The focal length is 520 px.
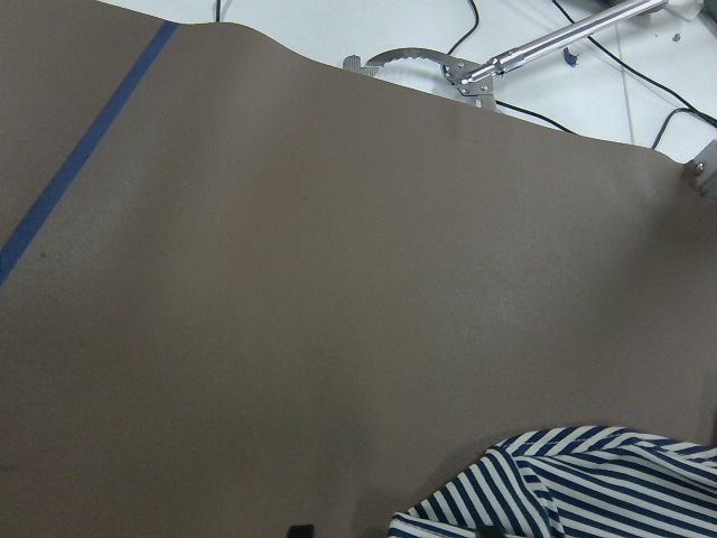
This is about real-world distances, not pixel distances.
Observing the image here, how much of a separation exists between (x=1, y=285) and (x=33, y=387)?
53 mm

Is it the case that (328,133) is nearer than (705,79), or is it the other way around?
(328,133)

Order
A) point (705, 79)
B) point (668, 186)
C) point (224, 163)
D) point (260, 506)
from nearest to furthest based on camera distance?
point (260, 506) → point (224, 163) → point (668, 186) → point (705, 79)

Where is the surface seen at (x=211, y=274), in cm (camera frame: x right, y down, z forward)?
(-7.2, 0.1, 25.6)

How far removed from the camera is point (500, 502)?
216 millimetres

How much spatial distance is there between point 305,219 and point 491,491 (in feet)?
0.528

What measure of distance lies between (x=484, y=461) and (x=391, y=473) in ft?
0.135

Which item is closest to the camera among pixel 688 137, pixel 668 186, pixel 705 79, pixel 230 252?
pixel 230 252

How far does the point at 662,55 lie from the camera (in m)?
0.639

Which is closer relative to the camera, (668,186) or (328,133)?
(328,133)

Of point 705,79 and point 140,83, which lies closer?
point 140,83

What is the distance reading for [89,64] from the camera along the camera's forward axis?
1.027 feet

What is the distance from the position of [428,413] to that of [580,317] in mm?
106

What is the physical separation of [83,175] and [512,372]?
24.2 cm

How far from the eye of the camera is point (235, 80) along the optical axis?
12.91 inches

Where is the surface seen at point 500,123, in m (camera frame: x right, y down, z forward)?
(0.095, -0.100, 0.352)

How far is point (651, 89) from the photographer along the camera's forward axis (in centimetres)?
59.6

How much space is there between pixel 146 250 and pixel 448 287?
0.507ft

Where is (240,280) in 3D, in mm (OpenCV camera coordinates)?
(-58, 4, 257)

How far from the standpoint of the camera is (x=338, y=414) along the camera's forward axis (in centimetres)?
23.2

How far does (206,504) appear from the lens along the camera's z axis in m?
0.204

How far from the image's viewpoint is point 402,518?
202 mm

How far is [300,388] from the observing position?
0.234 m
